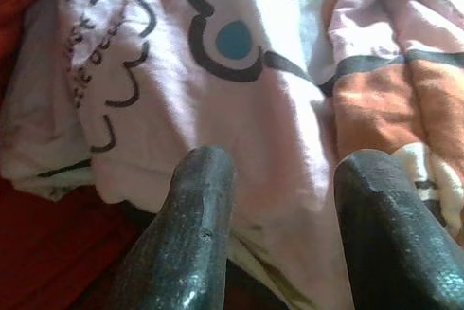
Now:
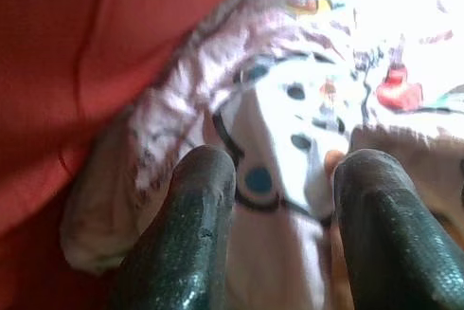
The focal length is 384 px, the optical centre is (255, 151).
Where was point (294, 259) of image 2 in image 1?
[285, 133]
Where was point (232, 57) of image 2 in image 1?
out of view
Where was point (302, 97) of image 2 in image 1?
out of view
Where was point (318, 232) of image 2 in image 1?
[317, 98]
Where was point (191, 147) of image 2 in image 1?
[142, 5]
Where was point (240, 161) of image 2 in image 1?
[208, 19]
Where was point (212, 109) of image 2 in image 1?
out of view
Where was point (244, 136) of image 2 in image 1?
out of view
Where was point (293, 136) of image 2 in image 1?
out of view
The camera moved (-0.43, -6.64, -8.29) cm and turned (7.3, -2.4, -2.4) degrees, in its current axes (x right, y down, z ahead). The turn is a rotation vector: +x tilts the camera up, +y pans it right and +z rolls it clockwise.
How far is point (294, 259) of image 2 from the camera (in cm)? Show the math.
In image 1: (285, 133)
Lens distortion: small
Corrected for the turn = (285, 133) rotated by (-7.3, 2.4, 2.4) degrees = (301, 184)
Shift in y = 184 - 259 = -75 px
Pixels from centre = 184 - 151 = 33 px
Depth = (focal length * move down - pixels from centre * move ahead) / shift = (384 * (-6.64) - 33 * (-8.29)) / (-75) = (-2549.76 - (-273.57)) / (-75) = -2276.19 / (-75) = 30.3 cm
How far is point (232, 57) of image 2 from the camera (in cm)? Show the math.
In image 1: out of view, so can't triangulate
Estimated depth: about 44.1 cm
